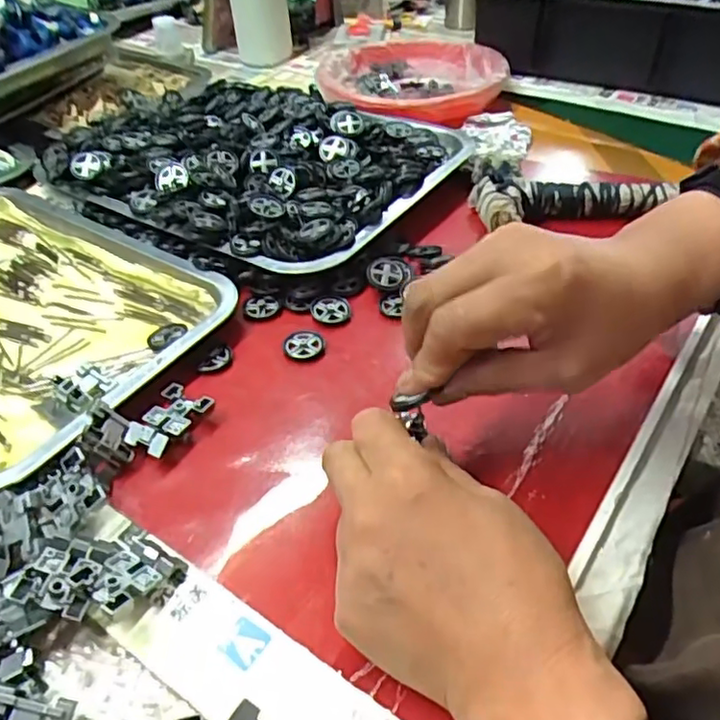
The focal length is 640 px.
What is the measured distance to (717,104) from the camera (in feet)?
2.093

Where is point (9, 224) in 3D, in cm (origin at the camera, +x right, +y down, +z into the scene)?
(-29.9, -11.6, 54.5)

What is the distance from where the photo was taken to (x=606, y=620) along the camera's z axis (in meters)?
0.283

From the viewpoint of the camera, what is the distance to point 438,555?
0.248 m

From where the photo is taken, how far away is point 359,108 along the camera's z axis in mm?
623

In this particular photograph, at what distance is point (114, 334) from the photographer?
0.441m

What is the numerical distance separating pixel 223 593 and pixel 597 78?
25.11 inches

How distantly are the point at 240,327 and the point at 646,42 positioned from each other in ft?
1.676

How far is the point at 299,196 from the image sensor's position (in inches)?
19.68

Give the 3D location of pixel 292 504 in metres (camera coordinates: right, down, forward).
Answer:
(-0.036, 0.076, 0.337)

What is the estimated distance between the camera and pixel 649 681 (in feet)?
0.879

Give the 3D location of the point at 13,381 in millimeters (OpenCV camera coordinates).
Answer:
(-223, 14, 413)

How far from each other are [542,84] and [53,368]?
575 millimetres

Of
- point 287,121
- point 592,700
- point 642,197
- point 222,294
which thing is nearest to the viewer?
point 592,700

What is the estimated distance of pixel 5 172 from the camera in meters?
0.593

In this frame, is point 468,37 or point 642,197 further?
point 468,37

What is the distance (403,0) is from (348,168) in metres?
0.485

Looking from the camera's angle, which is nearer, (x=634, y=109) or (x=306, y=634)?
(x=306, y=634)

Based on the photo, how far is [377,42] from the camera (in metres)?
0.763

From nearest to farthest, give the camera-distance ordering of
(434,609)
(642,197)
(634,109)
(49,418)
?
(434,609)
(49,418)
(642,197)
(634,109)

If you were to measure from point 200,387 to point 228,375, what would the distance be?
0.021m

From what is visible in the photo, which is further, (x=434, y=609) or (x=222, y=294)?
(x=222, y=294)

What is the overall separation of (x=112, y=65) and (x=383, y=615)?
0.767m
